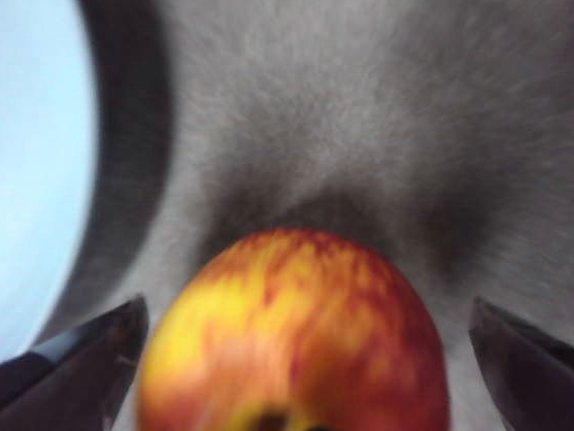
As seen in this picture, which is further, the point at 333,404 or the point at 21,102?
the point at 21,102

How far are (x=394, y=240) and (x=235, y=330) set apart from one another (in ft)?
0.24

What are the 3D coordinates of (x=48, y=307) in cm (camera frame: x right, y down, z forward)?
(-7.0, 2.7, 14.1)

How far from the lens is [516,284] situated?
142 mm

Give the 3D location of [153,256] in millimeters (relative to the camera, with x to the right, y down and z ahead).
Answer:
(-43, 13, 153)

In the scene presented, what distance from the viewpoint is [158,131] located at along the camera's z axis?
0.15 m

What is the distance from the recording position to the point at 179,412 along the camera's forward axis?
8.6cm

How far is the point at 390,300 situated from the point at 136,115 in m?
0.10

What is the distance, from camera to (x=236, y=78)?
0.15 metres

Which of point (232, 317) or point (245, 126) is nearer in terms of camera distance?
point (232, 317)

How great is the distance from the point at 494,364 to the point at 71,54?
0.455 feet

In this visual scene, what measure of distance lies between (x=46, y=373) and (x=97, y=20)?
0.358 ft

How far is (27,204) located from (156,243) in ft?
0.14

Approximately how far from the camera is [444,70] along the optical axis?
13.9 centimetres

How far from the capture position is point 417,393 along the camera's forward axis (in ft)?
0.28

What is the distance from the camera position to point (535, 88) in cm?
13.7

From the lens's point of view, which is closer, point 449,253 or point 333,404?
point 333,404

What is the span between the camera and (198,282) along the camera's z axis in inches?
3.83

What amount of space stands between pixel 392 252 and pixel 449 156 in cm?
3.4

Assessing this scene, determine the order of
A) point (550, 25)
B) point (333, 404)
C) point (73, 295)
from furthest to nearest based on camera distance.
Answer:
point (73, 295) > point (550, 25) > point (333, 404)

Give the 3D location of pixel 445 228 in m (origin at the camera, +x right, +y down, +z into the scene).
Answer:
(0.050, 0.004, 0.143)

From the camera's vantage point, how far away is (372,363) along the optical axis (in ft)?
0.27

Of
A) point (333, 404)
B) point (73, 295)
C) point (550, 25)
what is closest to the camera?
point (333, 404)
